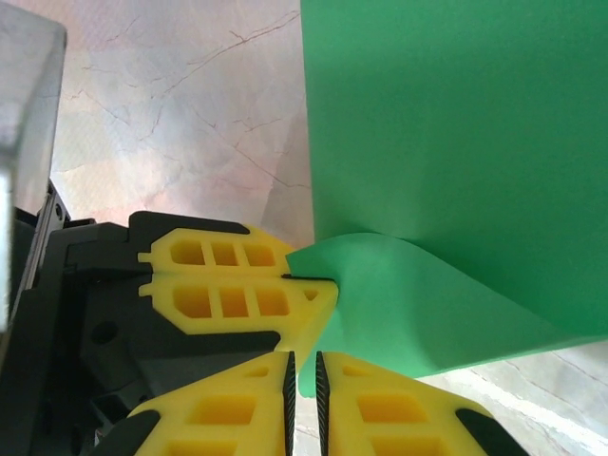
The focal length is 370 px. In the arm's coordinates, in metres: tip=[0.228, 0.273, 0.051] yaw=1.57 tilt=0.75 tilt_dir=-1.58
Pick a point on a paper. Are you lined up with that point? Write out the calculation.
Paper: at (446, 123)
Going straight down, the gripper lands at: (391, 296)
Gap right in the picture ≈ 0.010 m
Gap up in the picture ≈ 0.056 m
Picture right, in the arm's axes = (cos(yaw), sin(yaw)) = (cos(1.57), sin(1.57)) = (0.001, 1.000)
Picture up, in the arm's axes = (-sin(yaw), cos(yaw)) = (-1.000, 0.001)
Move = gap right × picture right + gap up × picture up = 0.010 × (0.001, 1.000) + 0.056 × (-1.000, 0.001) = (-0.056, 0.010) m
New position = tip + move = (0.228, 0.273) + (-0.056, 0.010) = (0.172, 0.283) m
Length of the move = √((-0.056)² + 0.010²) = 0.057 m
Lined up (within 0.02 m)? 0.057 ≥ 0.02, so no
